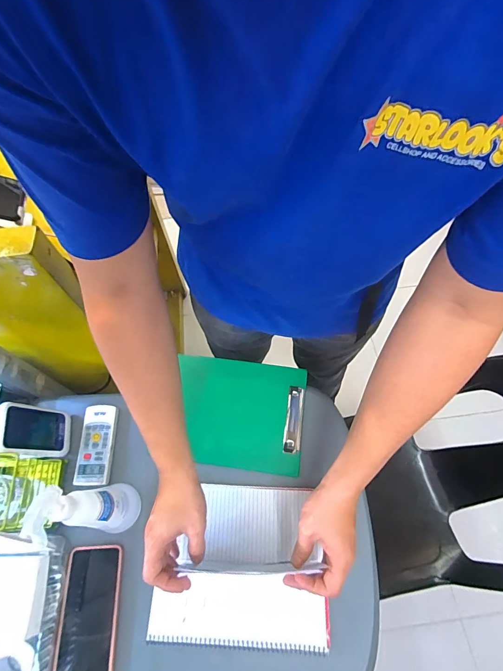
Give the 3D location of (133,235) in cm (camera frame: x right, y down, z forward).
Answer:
(-11.1, -9.2, 32.0)

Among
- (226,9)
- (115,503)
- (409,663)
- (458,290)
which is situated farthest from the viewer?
(409,663)

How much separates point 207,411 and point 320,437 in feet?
0.677

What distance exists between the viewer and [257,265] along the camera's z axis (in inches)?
15.29

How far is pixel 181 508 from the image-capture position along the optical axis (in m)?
0.403

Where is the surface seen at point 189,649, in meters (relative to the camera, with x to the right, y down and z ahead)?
(-0.086, 0.434, 0.455)

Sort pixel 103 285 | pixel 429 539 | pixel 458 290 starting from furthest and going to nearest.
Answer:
pixel 429 539 > pixel 103 285 > pixel 458 290

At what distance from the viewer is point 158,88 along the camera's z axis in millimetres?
195

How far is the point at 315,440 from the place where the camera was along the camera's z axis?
59.5 cm

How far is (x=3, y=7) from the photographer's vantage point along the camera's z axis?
16.0 cm

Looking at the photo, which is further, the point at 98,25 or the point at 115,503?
the point at 115,503

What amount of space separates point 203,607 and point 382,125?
0.590m

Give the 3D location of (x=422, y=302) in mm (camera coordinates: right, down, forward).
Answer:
(172, -33, 349)

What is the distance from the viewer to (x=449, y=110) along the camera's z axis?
0.626 feet

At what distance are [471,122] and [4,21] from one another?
0.792 feet

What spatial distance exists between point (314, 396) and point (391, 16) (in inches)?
20.78

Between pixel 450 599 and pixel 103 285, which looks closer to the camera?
pixel 103 285

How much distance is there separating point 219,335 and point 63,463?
0.341 metres

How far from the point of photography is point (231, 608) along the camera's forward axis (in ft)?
1.555

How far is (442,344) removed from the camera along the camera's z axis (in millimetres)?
341

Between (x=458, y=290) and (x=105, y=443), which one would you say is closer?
(x=458, y=290)

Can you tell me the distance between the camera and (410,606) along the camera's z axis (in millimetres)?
1065

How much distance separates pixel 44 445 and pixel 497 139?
648 mm
